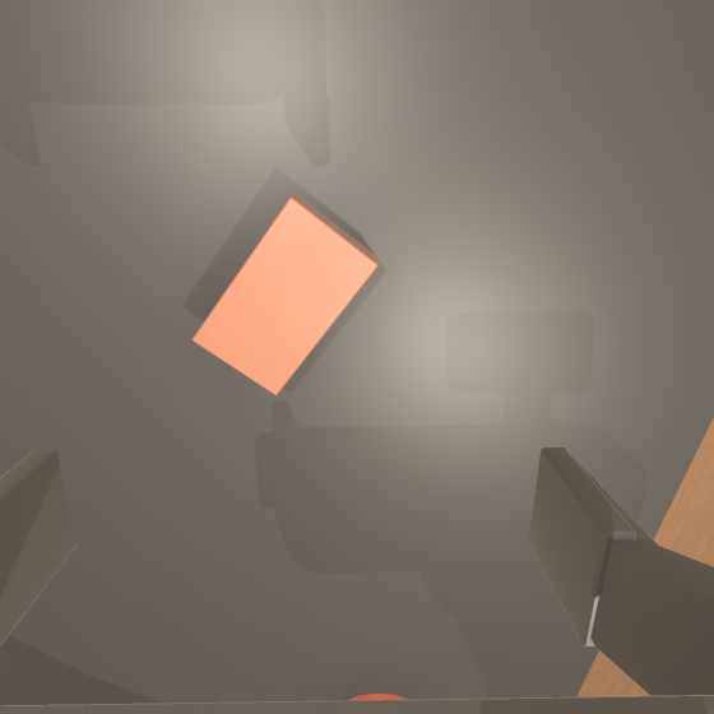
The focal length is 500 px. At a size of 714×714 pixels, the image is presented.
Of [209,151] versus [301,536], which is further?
[301,536]

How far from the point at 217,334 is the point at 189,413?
0.072m

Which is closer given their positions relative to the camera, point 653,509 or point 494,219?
point 494,219

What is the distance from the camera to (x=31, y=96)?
0.235 metres

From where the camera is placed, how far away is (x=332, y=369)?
0.945 ft

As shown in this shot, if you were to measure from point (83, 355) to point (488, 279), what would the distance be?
23.2 centimetres

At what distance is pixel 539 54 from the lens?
233mm

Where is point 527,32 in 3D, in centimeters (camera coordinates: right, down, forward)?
(7.9, -15.1, 23.0)

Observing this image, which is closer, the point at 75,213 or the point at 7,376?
the point at 75,213

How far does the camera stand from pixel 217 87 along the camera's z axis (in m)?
0.235

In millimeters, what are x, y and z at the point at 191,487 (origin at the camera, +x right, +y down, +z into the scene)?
(-105, 83, 315)

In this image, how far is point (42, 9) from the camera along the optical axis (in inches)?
8.76

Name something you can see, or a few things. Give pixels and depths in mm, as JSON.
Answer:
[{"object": "block", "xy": [286, 295], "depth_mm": 243}]

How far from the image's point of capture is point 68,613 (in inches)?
13.78

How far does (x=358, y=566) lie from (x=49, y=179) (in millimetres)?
295

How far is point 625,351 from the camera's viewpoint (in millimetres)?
288

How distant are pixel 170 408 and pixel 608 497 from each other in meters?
0.257

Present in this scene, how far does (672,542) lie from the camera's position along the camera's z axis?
1.283 meters
